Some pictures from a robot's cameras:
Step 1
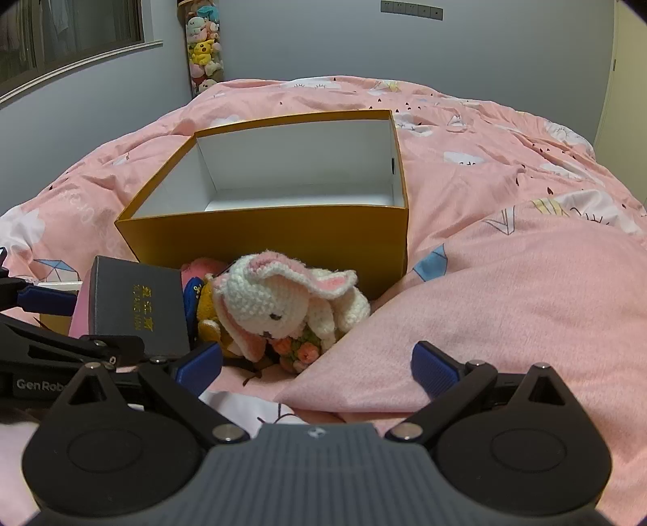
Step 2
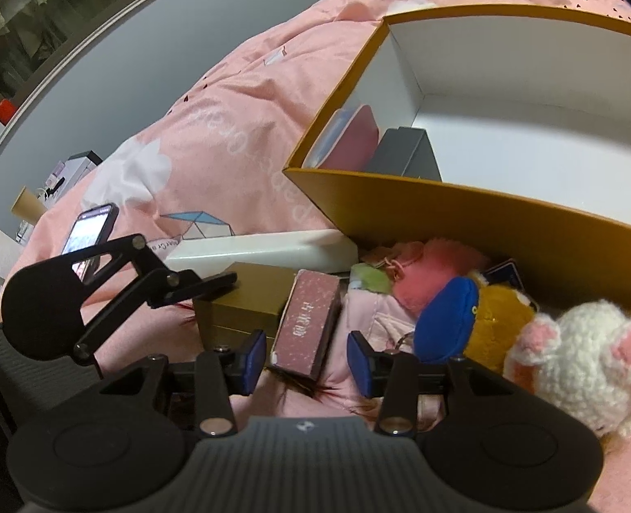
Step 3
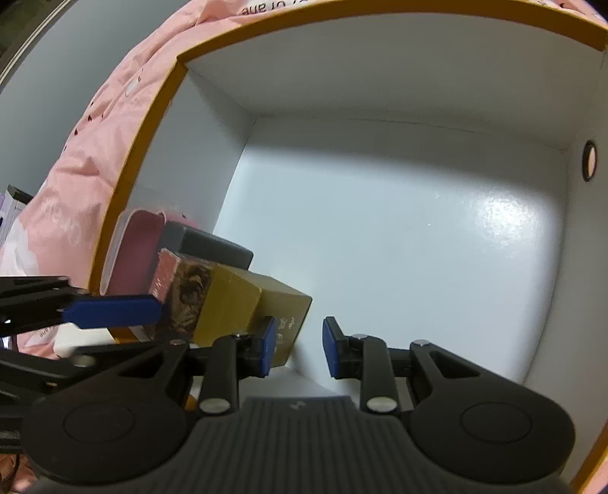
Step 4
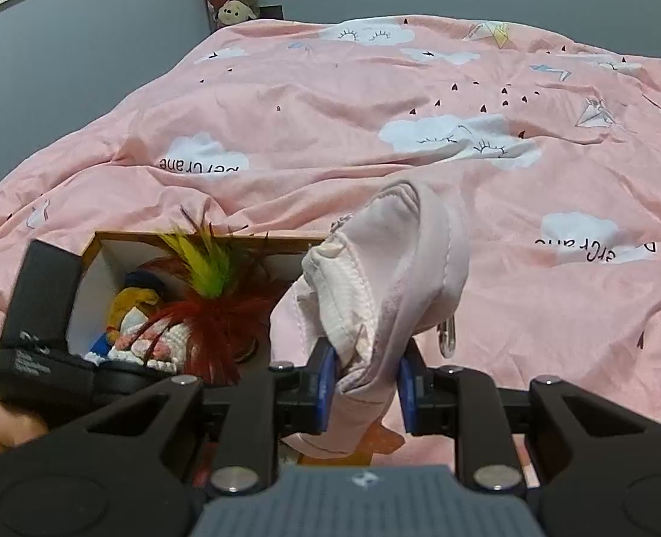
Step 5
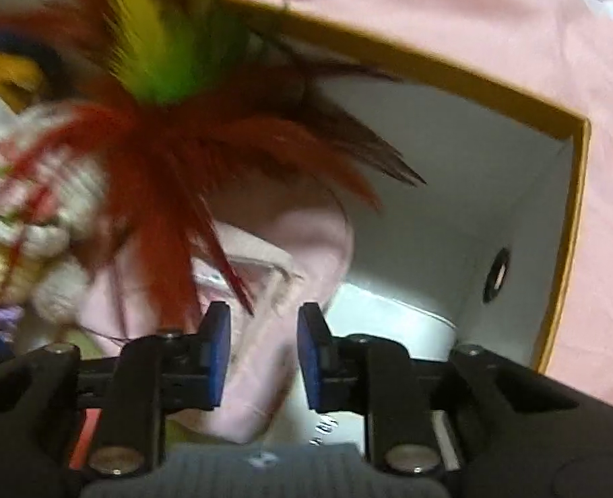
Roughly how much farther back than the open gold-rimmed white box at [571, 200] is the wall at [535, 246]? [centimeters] 2.4
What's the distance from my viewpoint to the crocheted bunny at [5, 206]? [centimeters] 17.0
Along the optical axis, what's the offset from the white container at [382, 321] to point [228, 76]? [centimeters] -5.6
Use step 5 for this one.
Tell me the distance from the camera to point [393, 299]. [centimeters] 22.7
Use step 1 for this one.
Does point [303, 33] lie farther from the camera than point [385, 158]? Yes
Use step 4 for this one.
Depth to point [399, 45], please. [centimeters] 95.7
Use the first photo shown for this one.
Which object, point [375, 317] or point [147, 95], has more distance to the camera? point [147, 95]
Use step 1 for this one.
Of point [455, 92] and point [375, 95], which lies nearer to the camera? point [375, 95]
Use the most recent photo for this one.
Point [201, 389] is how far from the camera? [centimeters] 9.2
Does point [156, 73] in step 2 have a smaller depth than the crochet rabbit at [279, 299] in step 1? No
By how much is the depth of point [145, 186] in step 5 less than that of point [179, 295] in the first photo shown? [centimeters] 4.2
